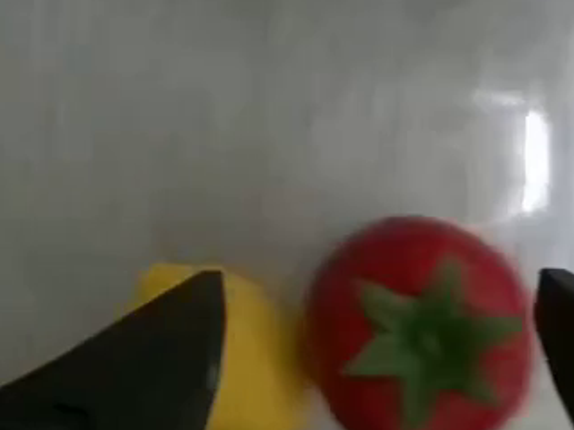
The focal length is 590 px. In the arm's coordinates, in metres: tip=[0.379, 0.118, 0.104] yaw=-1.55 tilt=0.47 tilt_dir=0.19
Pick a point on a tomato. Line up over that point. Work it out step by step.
Tomato: at (420, 341)
Going straight down, the gripper lands at: (382, 289)
Error right in the picture ≈ 0.009 m
Error up in the picture ≈ -0.012 m
Picture right, in the arm's axes = (cos(yaw), sin(yaw)) = (cos(-1.55), sin(-1.55)) = (0.021, -1.000)
Picture up, in the arm's axes = (-sin(yaw), cos(yaw)) = (1.000, 0.021)
Move = error right × picture right + error up × picture up = 0.009 × (0.021, -1.000) + (-0.012) × (1.000, 0.021) = (-0.012, -0.009) m
Goal = tip + move = (0.379, 0.118) + (-0.012, -0.009) = (0.367, 0.109) m
Length of the move = √((-0.012)² + (-0.009)²) = 0.015 m
Lined up before moving (within 0.02 m)? 0.015 < 0.02, so yes
